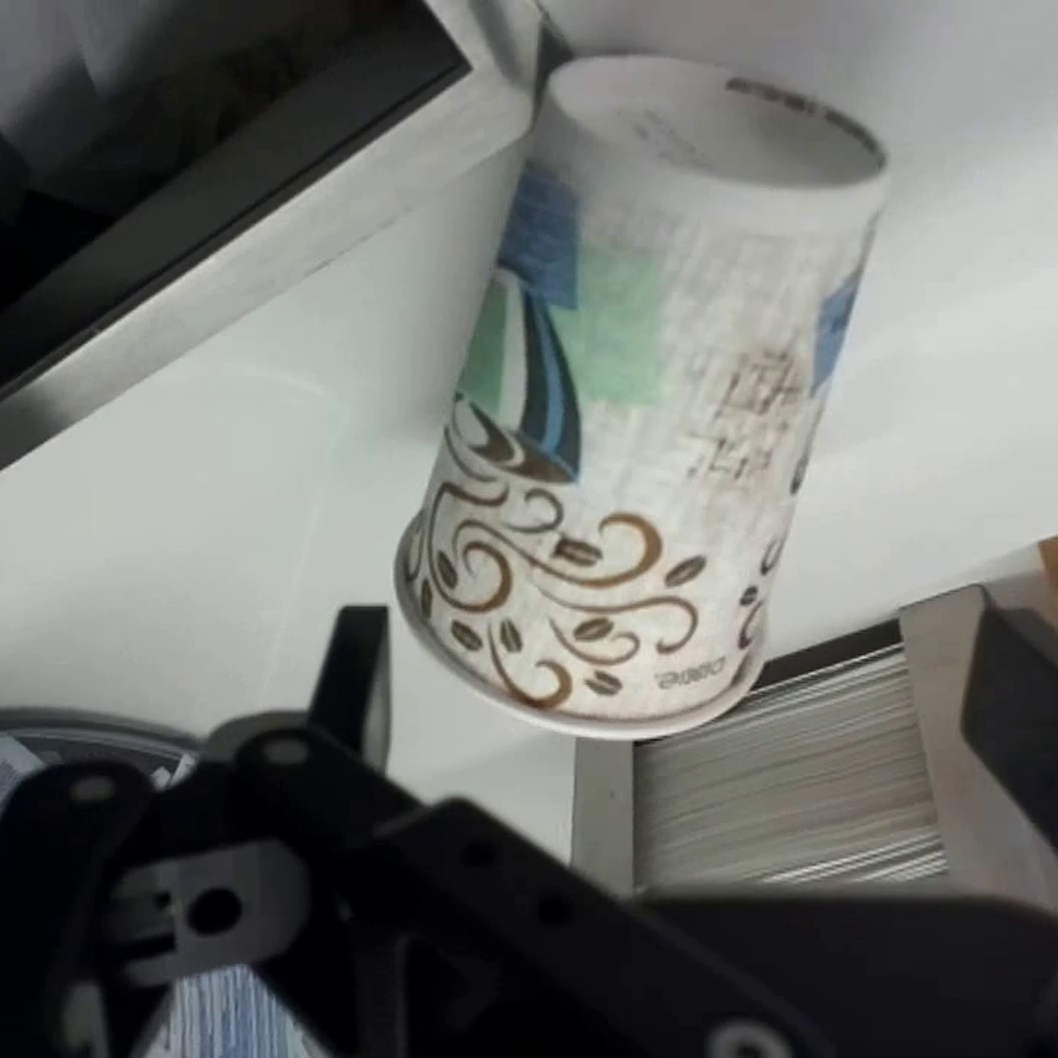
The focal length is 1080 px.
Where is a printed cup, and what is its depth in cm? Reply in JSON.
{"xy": [659, 369], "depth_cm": 17.4}
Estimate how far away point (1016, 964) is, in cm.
8.7
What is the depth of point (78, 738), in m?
0.40
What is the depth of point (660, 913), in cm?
9.1
